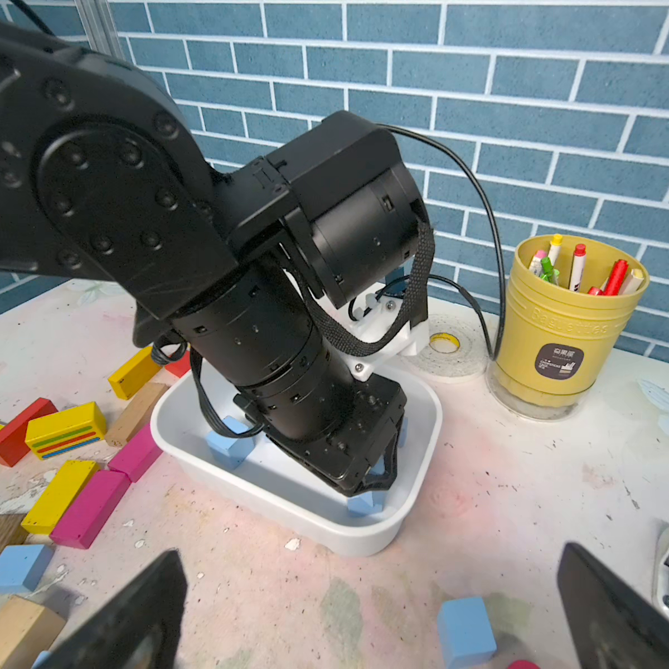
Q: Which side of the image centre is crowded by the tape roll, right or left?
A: right
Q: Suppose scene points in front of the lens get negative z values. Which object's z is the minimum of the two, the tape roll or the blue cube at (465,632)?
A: the tape roll
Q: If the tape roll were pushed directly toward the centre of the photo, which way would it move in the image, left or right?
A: left
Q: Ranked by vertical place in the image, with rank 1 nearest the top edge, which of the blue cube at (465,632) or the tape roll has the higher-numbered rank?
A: the blue cube
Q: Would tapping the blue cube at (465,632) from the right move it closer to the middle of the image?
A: yes
